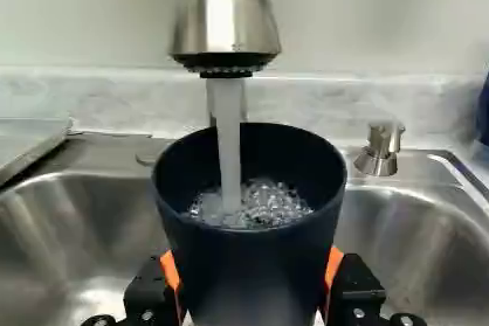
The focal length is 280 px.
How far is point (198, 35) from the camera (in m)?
0.116
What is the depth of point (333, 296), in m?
0.128
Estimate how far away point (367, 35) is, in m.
0.375
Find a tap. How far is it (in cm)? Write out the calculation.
Position in the image: (376, 159)
Edge pixels: (374, 174), (383, 121)
Size in pixels = √((383 − 374)² + (174 − 121)²) = 54 px
Physical size ≈ 6.4 cm
Distance from the camera = focal length × physical size ÷ size in pixels = 280 × 6.4 ÷ 54 = 33.2 cm
